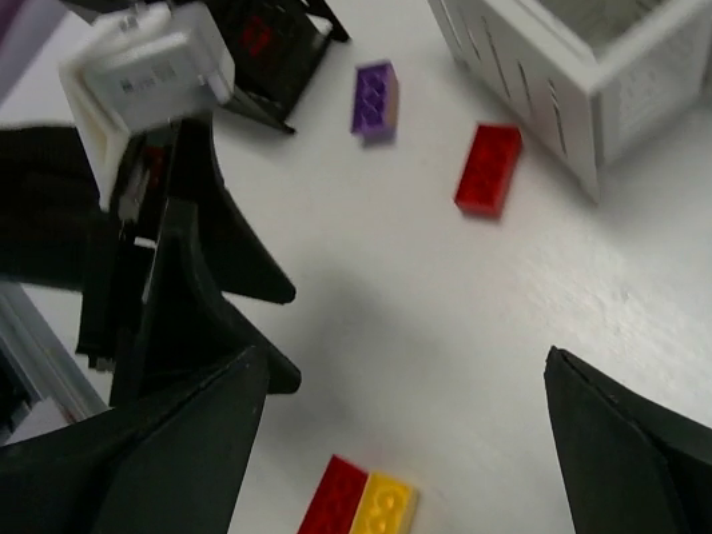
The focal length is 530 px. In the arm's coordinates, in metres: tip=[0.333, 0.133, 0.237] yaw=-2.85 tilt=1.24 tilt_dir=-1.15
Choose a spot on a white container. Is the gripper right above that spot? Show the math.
White container: at (597, 59)
Going straight down, the gripper lands at: (527, 430)
Gap right in the picture ≈ 0.064 m
Gap up in the picture ≈ 0.157 m
Picture right, in the arm's axes = (cos(yaw), sin(yaw)) = (cos(-2.85), sin(-2.85)) = (-0.958, -0.287)
Picture up, in the arm's axes = (-sin(yaw), cos(yaw)) = (0.287, -0.958)
Move = gap right × picture right + gap up × picture up = 0.064 × (-0.958, -0.287) + 0.157 × (0.287, -0.958) = (-0.016, -0.169) m
Target = tip + move = (0.333, 0.133) + (-0.016, -0.169) = (0.317, -0.036) m
Distance to move = √((-0.016)² + (-0.169)²) = 0.170 m
Lined up (within 0.02 m)? 0.170 ≥ 0.02, so no
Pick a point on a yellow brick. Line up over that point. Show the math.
Yellow brick: at (388, 506)
Going straight down, the gripper lands at: (527, 430)
Gap right in the picture ≈ -0.091 m
Gap up in the picture ≈ -0.049 m
Picture right, in the arm's axes = (cos(yaw), sin(yaw)) = (cos(-2.85), sin(-2.85)) = (-0.958, -0.287)
Picture up, in the arm's axes = (-sin(yaw), cos(yaw)) = (0.287, -0.958)
Move = gap right × picture right + gap up × picture up = -0.091 × (-0.958, -0.287) + (-0.049) × (0.287, -0.958) = (0.073, 0.073) m
Target = tip + move = (0.333, 0.133) + (0.073, 0.073) = (0.406, 0.206) m
Distance to move = √(0.073² + 0.073²) = 0.103 m
Lined up to begin with (within 0.02 m)? 0.103 ≥ 0.02, so no
